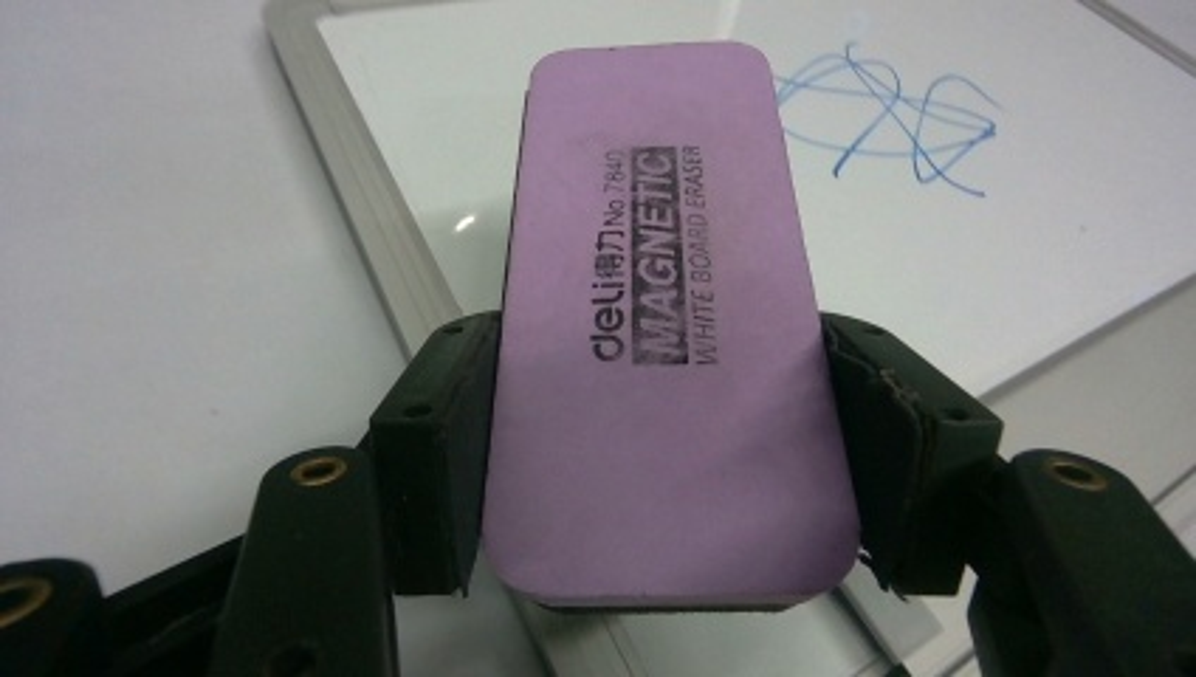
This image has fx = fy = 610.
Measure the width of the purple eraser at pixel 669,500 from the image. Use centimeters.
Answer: About 4.6 centimeters across.
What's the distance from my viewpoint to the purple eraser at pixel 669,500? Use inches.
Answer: 3.1 inches.
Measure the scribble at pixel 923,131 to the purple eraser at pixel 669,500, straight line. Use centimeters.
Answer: My estimate is 24.4 centimeters.
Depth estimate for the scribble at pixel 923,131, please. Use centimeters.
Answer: About 25.5 centimeters from the camera.
